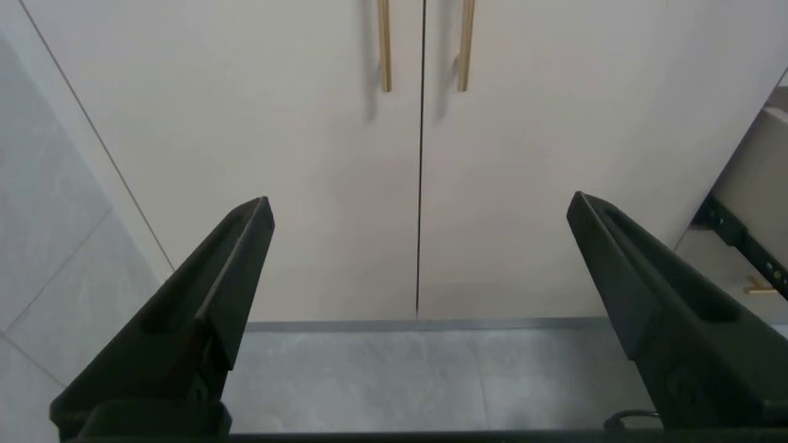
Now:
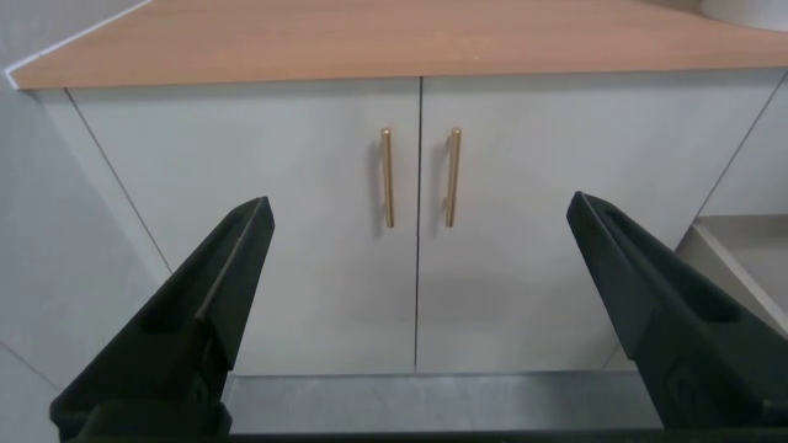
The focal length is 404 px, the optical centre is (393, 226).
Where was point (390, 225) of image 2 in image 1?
[387, 90]
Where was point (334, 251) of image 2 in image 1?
[318, 139]
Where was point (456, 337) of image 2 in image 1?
[465, 270]
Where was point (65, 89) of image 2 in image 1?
out of view
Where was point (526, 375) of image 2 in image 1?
[543, 329]
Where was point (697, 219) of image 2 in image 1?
[771, 96]
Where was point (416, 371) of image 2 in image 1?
[419, 317]
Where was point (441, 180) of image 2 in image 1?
[452, 23]
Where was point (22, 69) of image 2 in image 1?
out of view
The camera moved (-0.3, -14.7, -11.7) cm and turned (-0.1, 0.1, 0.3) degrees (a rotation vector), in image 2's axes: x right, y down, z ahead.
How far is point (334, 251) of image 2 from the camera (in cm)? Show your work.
Same point in image 1: (318, 139)
Lens distortion: small
With the camera's turn undone = (318, 139) rotated by (0.1, -0.1, -0.3) degrees = (317, 139)
Disparity in y = 139 - 251 = -112 px
Pixels from centre = 139 - 226 = -87 px
Depth = (focal length × move down - pixels from centre × move ahead) / disparity = (404 × (-14.7) - (-87) × (-11.7)) / (-112) = (-5938.8 - 1017.9) / (-112) = -6956.7 / (-112) = 62.1 cm
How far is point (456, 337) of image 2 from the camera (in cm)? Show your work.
Same point in image 1: (465, 270)
Lens distortion: small
With the camera's turn undone = (465, 270) rotated by (0.1, -0.1, -0.3) degrees = (464, 269)
Disparity in y = 269 - 337 = -68 px
Pixels from centre = 269 - 226 = 43 px
Depth = (focal length × move down - pixels from centre × move ahead) / disparity = (404 × (-14.7) - 43 × (-11.7)) / (-68) = (-5938.8 - (-503.1)) / (-68) = -5435.7 / (-68) = 79.9 cm
